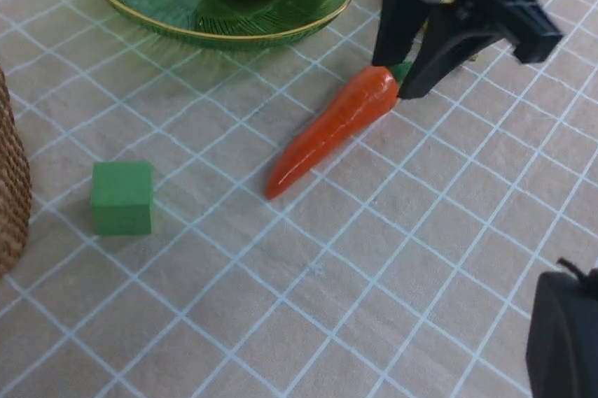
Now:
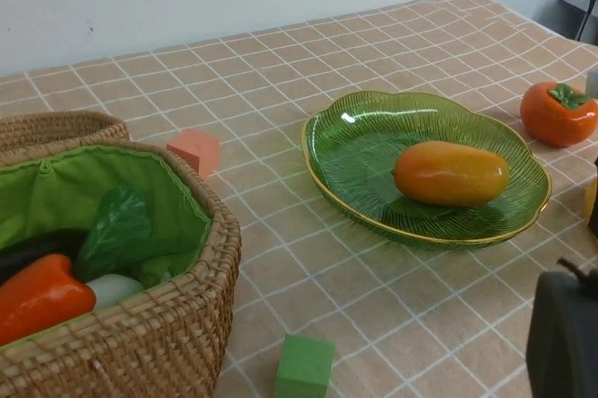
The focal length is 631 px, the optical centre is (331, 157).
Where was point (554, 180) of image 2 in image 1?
out of view
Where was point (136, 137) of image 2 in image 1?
out of view
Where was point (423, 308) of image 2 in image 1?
[248, 111]
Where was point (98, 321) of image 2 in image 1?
out of view
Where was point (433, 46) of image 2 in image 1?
out of view
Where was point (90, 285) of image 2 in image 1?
out of view
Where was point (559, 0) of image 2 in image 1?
out of view
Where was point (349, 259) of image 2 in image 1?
[161, 76]
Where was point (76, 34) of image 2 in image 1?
out of view
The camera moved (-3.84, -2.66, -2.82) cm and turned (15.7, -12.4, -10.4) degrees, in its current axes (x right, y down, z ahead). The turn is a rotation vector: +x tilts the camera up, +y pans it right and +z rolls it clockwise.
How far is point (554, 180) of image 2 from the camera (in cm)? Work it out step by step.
Same point in image 1: out of view, so can't triangulate
Depth by eye ≈ 69.5 cm
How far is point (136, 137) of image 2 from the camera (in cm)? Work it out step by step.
Same point in image 1: out of view, so can't triangulate
Depth by eye ≈ 64.4 cm
